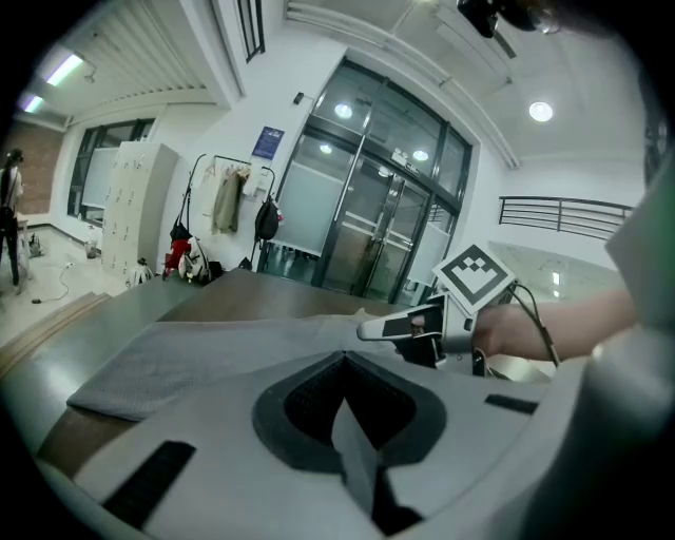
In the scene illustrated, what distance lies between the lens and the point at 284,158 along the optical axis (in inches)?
68.53

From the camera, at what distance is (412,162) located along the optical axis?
254.0 cm

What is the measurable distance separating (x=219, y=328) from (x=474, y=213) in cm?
423.1

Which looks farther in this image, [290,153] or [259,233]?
[290,153]

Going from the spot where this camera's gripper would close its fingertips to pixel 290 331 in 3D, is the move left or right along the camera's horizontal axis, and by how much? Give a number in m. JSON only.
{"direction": "left", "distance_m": 0.102}

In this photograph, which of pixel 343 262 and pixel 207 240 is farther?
pixel 343 262

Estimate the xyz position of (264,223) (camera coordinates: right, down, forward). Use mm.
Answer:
(-844, -540, 1611)

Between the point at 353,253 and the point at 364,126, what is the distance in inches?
88.22

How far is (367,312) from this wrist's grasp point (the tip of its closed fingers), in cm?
41.9

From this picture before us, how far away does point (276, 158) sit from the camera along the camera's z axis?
1.72 metres

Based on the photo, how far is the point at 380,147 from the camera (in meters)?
2.20

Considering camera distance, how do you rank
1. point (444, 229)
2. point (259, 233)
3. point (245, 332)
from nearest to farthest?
1. point (245, 332)
2. point (259, 233)
3. point (444, 229)

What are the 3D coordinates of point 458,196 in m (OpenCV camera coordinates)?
(2.645, -1.714, 2.945)

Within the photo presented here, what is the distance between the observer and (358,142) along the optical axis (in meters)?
2.11

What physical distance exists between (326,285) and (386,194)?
6.142 feet

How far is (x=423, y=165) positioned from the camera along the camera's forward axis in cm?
260.7

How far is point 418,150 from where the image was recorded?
8.213 ft

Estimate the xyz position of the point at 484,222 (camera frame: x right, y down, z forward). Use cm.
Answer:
(336.3, -118.3, 291.5)

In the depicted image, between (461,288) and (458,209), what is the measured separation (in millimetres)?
3958

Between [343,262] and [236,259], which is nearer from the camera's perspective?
[236,259]

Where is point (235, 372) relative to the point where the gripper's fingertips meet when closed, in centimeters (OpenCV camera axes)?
(-13.5, 6.8, 4.3)

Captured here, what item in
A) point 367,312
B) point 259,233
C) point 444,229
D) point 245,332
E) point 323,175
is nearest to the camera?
point 245,332

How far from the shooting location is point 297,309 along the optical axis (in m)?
0.39

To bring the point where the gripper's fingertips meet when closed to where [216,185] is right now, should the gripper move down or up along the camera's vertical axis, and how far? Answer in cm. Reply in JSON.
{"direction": "up", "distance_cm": 94.9}

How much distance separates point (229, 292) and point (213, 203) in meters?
1.58

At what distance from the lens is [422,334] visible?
0.16 metres

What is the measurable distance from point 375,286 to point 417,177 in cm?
215.2
